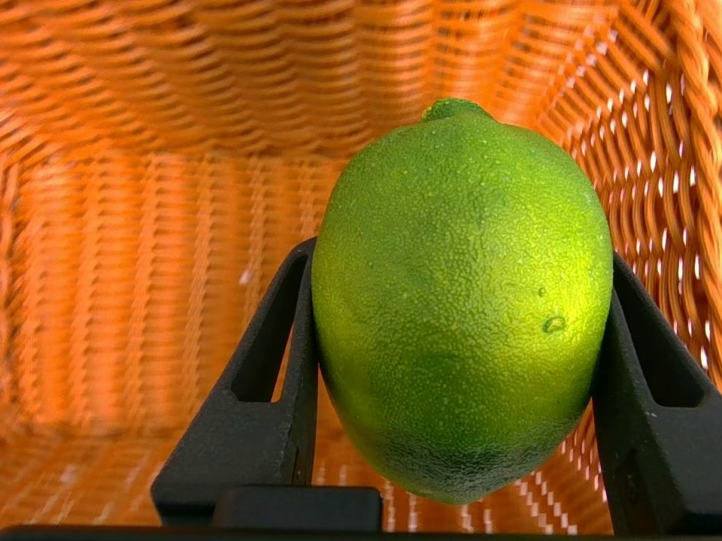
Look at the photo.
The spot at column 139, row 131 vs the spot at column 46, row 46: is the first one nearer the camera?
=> no
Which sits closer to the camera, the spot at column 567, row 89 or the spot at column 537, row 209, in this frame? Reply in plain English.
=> the spot at column 537, row 209
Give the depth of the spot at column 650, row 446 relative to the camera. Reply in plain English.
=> About 77 millimeters.
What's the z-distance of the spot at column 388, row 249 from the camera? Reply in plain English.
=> It's roughly 90 millimeters from the lens.
